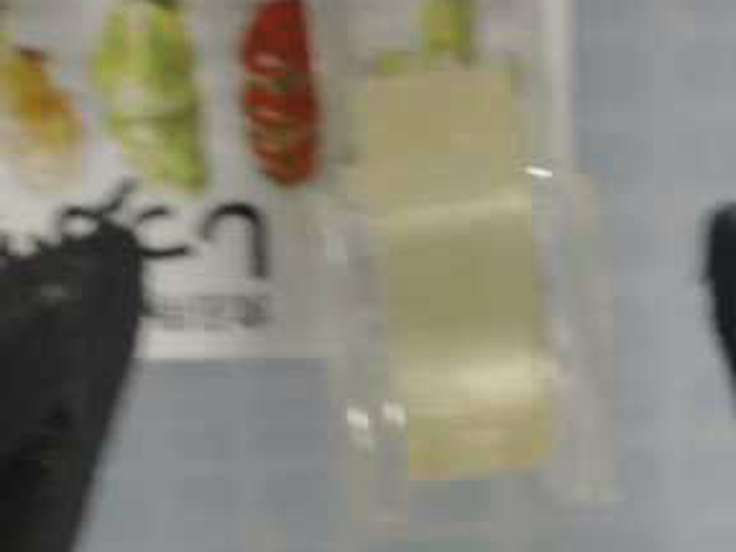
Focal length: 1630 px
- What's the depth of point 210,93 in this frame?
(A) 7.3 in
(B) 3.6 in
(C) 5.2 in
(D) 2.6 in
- (A)
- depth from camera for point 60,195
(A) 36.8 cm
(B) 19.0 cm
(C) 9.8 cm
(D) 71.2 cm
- (B)
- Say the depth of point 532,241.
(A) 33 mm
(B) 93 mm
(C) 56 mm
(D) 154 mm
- (D)
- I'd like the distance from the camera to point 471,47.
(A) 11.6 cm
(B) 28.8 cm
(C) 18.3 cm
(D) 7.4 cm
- (C)
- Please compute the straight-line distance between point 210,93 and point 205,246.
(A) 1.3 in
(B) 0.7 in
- (B)
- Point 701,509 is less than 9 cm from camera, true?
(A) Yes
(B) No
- (B)
